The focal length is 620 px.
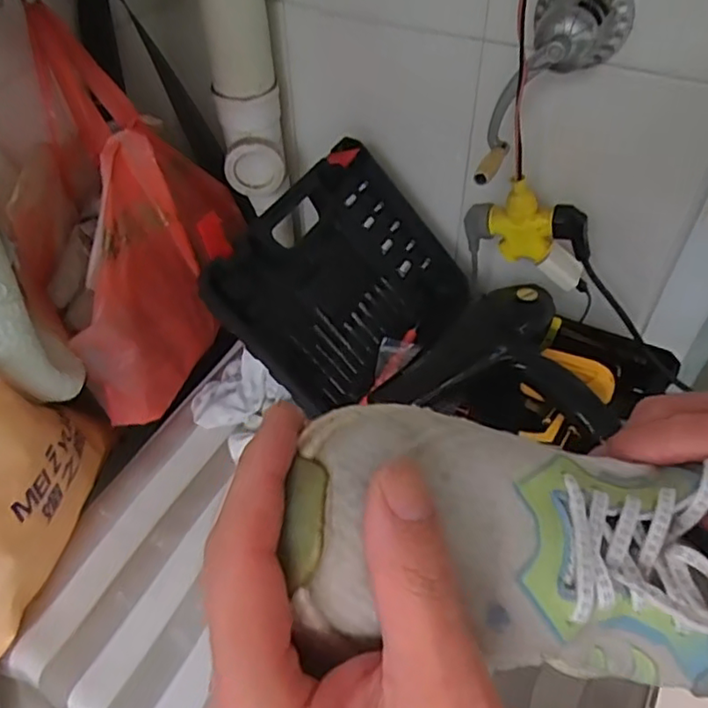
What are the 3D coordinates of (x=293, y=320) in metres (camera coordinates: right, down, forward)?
(-0.062, -0.035, 0.647)

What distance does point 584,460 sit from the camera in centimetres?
26.6

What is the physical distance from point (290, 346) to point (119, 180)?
234 millimetres

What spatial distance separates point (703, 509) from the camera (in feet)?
0.831

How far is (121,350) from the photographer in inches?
24.92

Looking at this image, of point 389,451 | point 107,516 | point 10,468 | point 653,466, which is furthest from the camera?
point 107,516

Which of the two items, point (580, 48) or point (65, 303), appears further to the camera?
point (65, 303)

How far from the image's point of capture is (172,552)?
2.097ft

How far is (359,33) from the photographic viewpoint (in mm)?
720

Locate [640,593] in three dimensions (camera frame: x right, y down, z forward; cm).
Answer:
(10.2, 8.5, 22.2)

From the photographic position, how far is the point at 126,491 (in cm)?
64.9

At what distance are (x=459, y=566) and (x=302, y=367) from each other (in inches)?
17.19

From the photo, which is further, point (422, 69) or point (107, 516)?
point (422, 69)

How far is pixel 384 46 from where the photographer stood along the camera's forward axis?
72.3 cm

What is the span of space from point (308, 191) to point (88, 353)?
0.947 feet

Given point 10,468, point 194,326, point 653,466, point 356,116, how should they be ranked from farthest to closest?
1. point 356,116
2. point 194,326
3. point 10,468
4. point 653,466

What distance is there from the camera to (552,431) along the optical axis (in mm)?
628

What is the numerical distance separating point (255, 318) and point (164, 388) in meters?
0.146

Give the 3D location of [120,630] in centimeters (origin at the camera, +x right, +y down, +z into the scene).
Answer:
(-21.7, 25.7, 58.0)

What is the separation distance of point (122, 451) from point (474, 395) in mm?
448

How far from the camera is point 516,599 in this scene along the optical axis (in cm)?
21.3

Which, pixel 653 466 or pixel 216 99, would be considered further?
pixel 216 99

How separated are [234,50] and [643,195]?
0.541m
